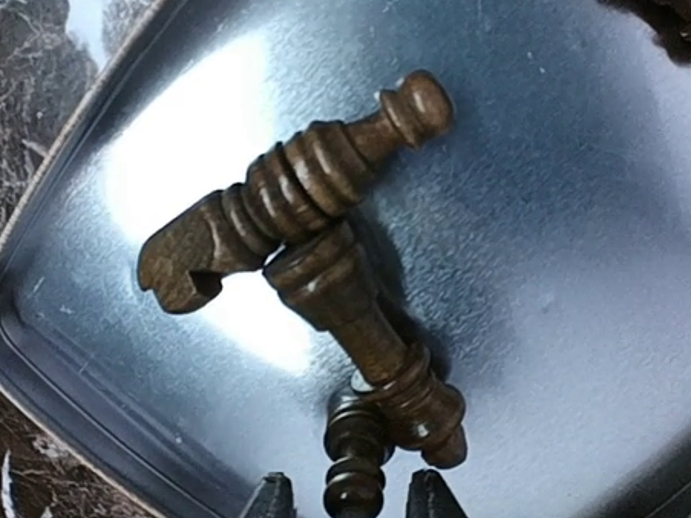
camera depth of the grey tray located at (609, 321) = 4.0 inches.
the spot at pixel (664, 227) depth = 3.7 inches.
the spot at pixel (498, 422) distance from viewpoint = 4.4 inches.
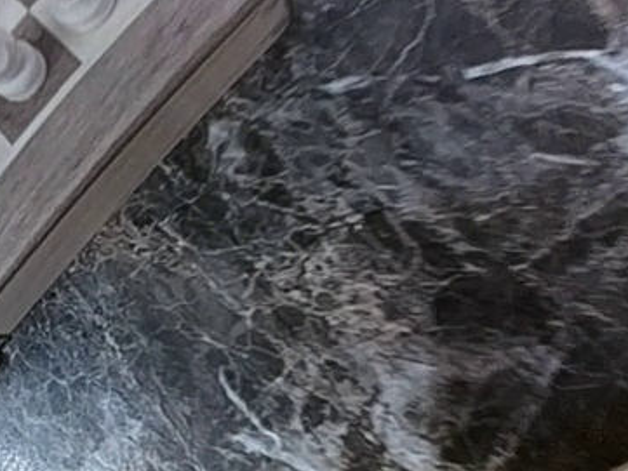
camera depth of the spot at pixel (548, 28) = 6.1 inches.
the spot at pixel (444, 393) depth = 5.9 inches.
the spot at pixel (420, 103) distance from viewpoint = 6.3 inches.
